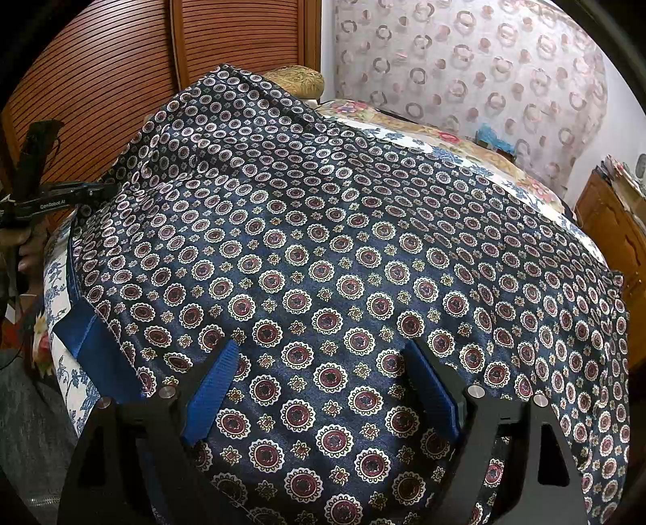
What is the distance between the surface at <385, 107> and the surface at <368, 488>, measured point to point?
2.20m

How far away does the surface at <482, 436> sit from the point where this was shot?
0.05m

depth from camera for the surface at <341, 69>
1.58m

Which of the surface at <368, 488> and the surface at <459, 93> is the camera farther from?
the surface at <459, 93>

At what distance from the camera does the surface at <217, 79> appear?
0.26m

